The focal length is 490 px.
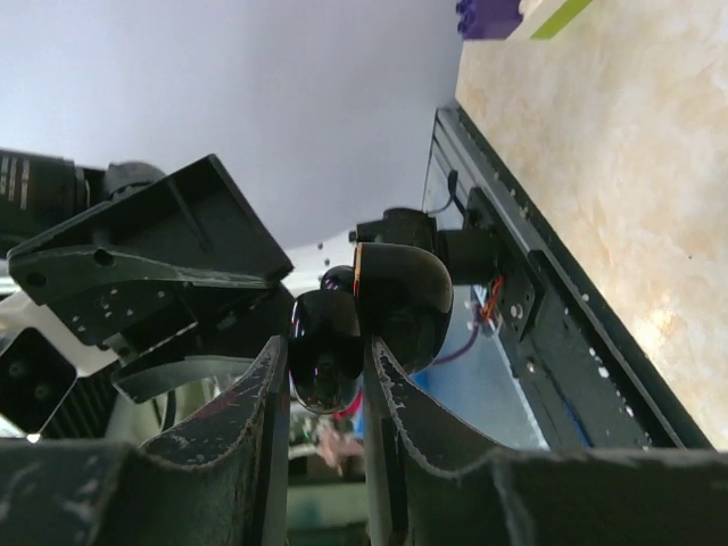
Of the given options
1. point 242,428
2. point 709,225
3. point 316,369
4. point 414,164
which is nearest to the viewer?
point 242,428

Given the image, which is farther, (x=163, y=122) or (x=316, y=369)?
(x=163, y=122)

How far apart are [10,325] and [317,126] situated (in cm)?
58.0

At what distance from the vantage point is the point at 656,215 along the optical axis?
0.307 m

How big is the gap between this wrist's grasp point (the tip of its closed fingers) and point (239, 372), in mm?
104

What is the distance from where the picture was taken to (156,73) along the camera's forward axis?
667 mm

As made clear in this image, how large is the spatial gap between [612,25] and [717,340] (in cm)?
22.0

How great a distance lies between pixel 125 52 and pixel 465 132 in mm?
468

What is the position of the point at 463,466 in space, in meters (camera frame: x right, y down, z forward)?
(0.013, 0.025, 0.064)

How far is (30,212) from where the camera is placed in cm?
26.7

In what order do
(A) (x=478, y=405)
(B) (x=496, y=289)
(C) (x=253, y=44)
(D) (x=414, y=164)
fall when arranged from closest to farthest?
(B) (x=496, y=289), (A) (x=478, y=405), (C) (x=253, y=44), (D) (x=414, y=164)

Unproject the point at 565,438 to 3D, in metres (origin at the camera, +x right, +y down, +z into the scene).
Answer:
(0.166, 0.137, 0.410)

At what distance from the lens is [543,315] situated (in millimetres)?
450

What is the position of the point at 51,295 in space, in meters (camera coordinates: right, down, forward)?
(-0.135, 0.010, 0.205)

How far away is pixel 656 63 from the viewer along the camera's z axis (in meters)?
0.302

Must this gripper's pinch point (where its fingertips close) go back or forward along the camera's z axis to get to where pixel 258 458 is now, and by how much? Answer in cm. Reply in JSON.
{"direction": "back", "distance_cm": 7.0}

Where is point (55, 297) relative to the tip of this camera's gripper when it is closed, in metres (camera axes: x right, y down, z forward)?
(-0.124, -0.011, 0.059)

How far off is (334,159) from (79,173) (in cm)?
52.5

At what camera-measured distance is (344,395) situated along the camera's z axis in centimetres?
13.2

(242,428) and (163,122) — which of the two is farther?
(163,122)

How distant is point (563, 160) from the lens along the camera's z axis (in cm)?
41.2

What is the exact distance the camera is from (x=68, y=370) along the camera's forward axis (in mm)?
252

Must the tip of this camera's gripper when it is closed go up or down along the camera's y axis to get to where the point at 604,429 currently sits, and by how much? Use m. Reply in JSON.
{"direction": "down", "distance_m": 0.094}

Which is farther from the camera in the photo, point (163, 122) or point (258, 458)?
point (163, 122)

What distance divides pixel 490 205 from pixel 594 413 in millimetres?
254

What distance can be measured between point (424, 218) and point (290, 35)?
0.351 meters

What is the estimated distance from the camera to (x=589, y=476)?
0.033 metres
